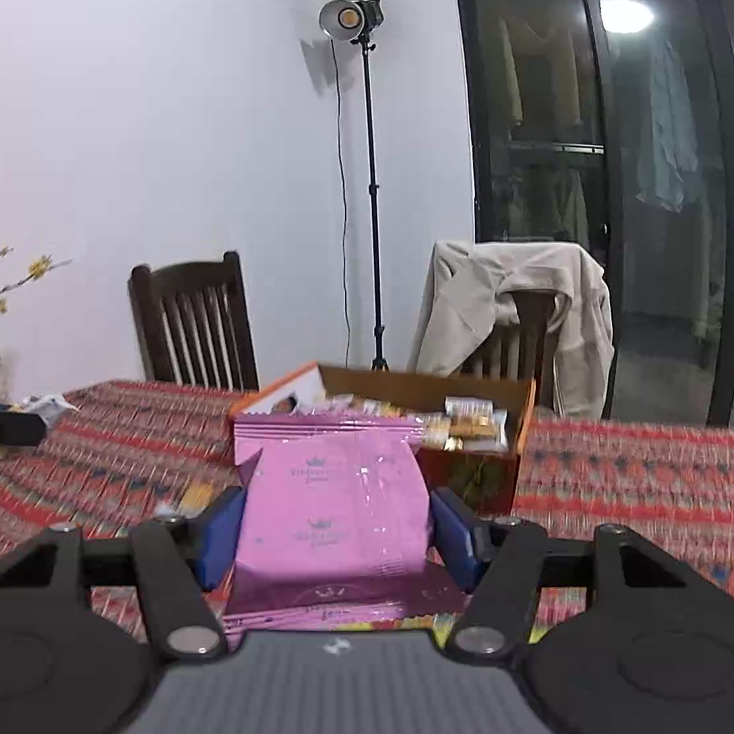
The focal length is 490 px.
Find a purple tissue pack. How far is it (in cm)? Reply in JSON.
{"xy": [336, 513], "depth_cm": 12.1}
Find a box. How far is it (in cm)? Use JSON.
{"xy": [485, 477], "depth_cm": 43.6}
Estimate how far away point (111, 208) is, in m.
0.909
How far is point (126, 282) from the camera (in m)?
0.980
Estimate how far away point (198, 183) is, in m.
1.156
